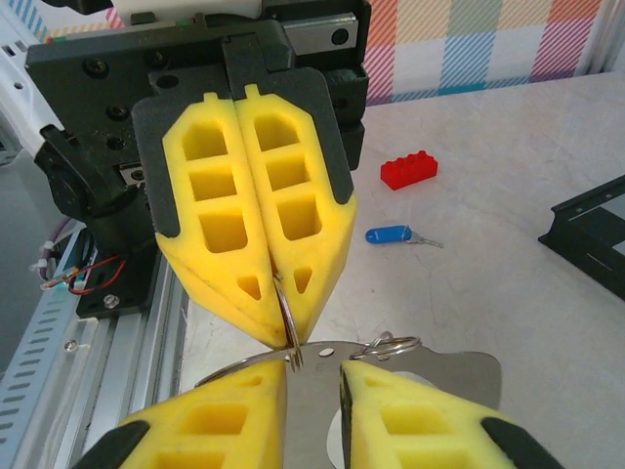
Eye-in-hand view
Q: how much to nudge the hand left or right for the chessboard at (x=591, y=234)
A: Right: 9.6 inches.
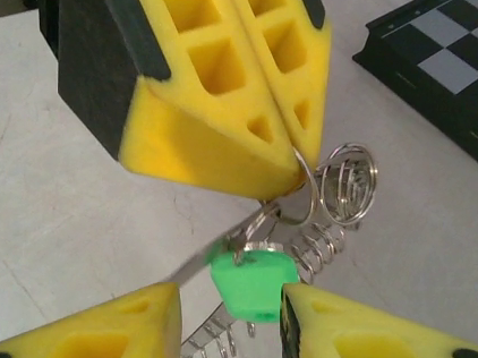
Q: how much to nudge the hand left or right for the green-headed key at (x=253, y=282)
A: Right: 0.2 inches.
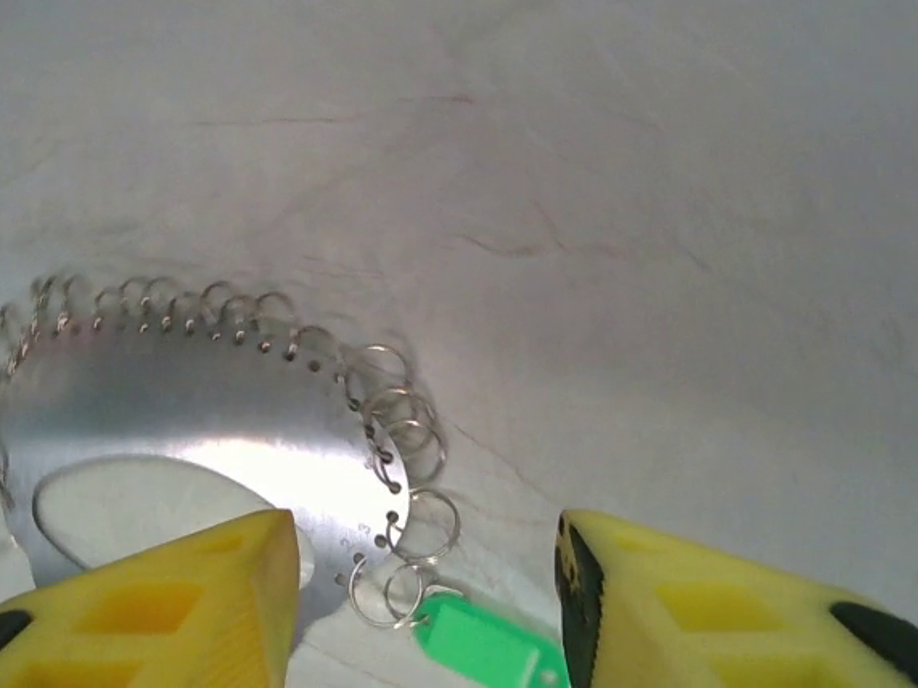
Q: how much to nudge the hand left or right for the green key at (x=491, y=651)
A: Right: 0.8 inches.
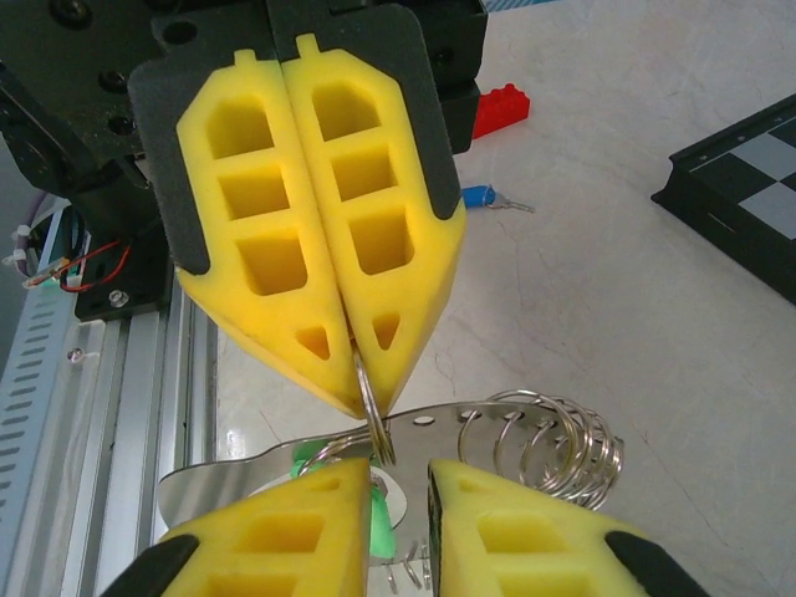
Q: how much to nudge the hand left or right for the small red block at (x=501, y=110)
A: Right: 3.9 inches.
